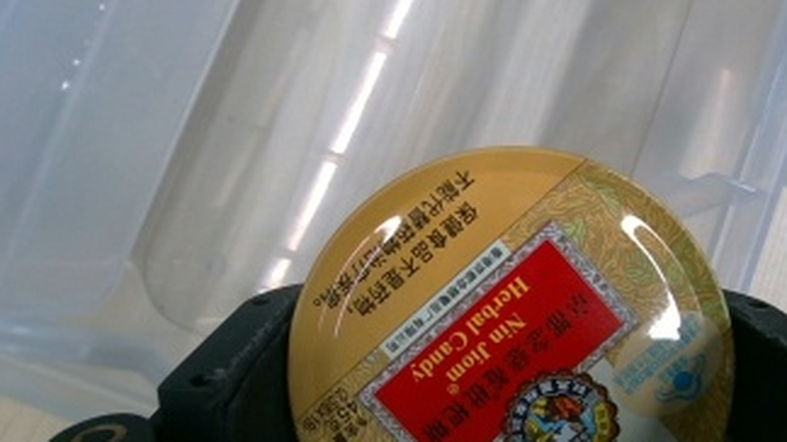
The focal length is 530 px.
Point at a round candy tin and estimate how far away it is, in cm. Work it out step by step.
Pixel: (513, 346)
Endpoints: (292, 360), (732, 360)
Size in pixels = 732 − 292 = 440 px
Physical size ≈ 6.6 cm
Distance from the camera = focal length × physical size / size in pixels = 530 × 6.6 / 440 = 8.0 cm
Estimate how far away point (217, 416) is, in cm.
6.4
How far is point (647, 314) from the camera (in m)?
0.076
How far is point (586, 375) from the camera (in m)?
0.077
